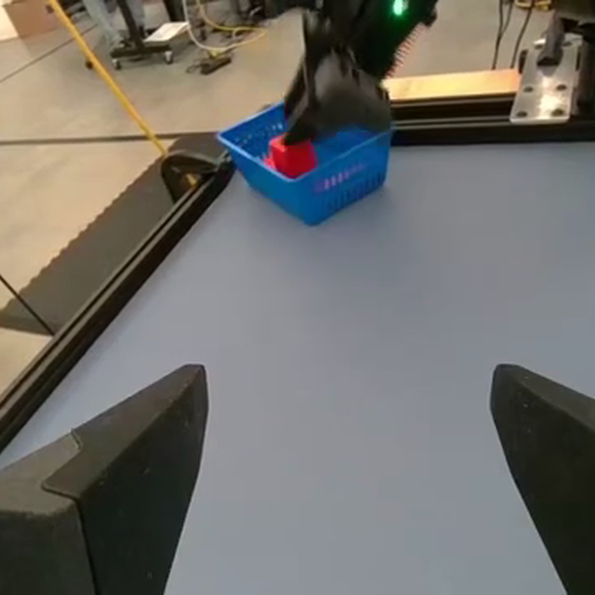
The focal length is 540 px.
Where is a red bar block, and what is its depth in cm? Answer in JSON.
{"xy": [291, 157], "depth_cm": 45.8}
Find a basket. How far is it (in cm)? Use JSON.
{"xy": [347, 176], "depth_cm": 46.6}
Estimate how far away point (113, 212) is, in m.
2.437
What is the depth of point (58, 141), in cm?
335.0
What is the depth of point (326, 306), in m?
0.396
